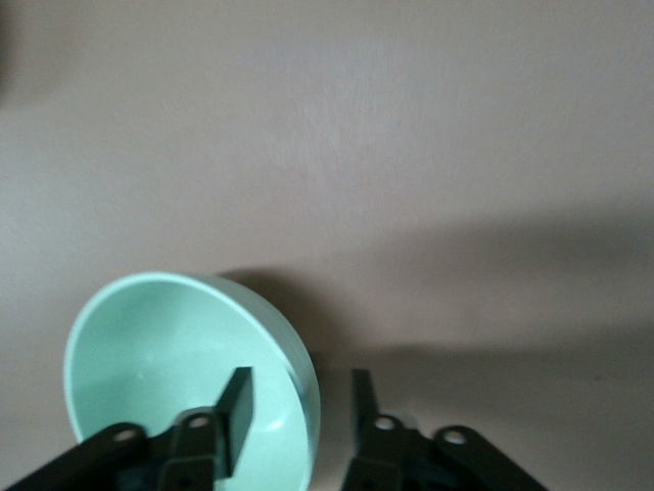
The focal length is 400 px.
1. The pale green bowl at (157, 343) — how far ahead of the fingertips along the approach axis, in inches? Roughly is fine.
2 in
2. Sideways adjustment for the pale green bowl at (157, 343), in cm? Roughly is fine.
left 8 cm
